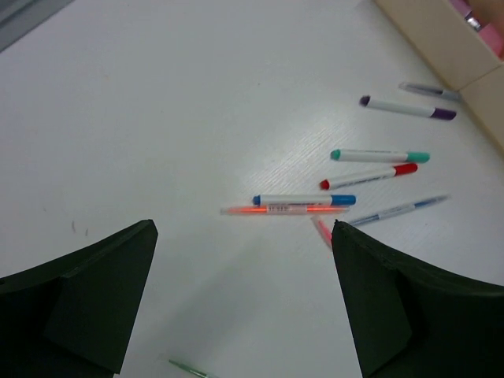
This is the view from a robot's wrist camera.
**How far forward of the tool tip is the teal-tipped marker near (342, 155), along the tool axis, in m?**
Approx. 0.192 meters.

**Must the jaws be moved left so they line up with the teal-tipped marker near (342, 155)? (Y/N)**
N

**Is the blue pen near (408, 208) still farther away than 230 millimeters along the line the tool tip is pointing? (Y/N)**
N

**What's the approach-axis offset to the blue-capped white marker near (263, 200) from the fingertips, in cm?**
About 14.4 centimeters along the axis.

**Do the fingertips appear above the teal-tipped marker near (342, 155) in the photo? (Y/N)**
N.

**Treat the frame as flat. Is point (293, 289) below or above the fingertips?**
In the frame, point (293, 289) is below the fingertips.

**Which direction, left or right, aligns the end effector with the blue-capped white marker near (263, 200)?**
Pretty sure it's right.

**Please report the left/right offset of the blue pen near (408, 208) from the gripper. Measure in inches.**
Looks like 7.8 inches right.

